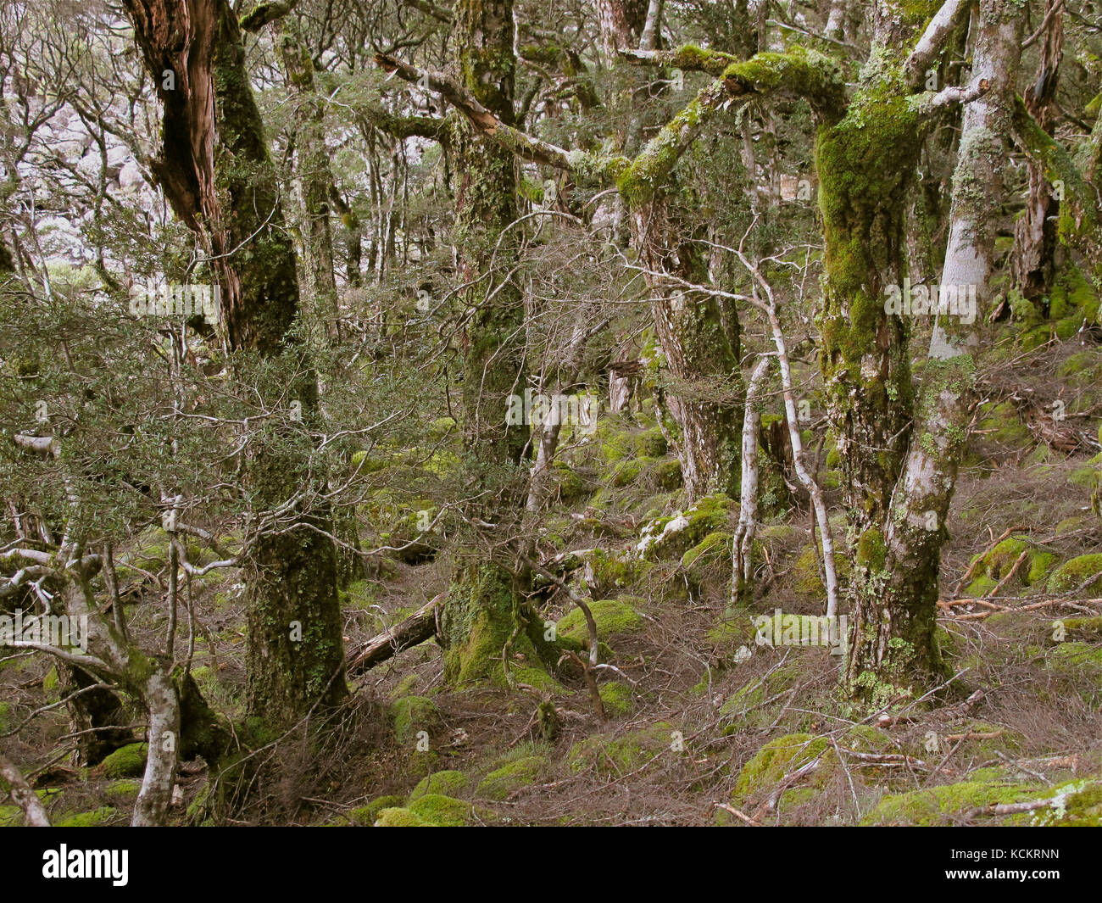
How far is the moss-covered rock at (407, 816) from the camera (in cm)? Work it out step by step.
Edge pixels: (373, 823), (434, 823)
Real span ≈ 33.1 cm
Span in the image = 434 - 373 = 61 px
Focal length ≈ 760 px
Distance = focal length * real span / span in the image = 760 * 33.1 / 61 = 412.4 cm
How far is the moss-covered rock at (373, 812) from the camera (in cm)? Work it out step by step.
Edge pixels: (348, 823), (404, 797)
Real span ≈ 38.5 cm
Span in the image = sqrt((404 - 348)^2 + (823 - 797)^2) = 62 px
Distance = focal length * real span / span in the image = 760 * 38.5 / 62 = 471.9 cm
